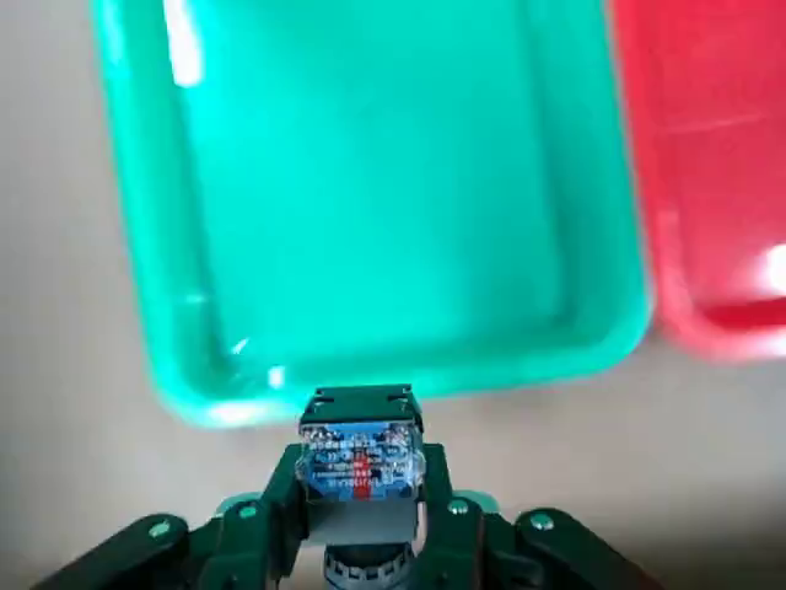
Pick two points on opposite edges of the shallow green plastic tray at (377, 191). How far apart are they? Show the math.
Actual span ≈ 26.5 cm
Edges: (127, 219), (624, 147)
Span in pixels = √((624 − 127)² + (219 − 147)²) = 502 px
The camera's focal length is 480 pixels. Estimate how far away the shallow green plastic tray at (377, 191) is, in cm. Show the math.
Depth = focal length × actual span ÷ span in pixels = 480 × 26.5 ÷ 502 = 25.3 cm
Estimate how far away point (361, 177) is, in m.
0.274
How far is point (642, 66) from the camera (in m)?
0.258
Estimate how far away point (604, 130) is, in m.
0.235
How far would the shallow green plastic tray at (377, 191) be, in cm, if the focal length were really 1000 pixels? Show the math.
Depth = focal length × actual span ÷ span in pixels = 1000 × 26.5 ÷ 502 = 52.8 cm
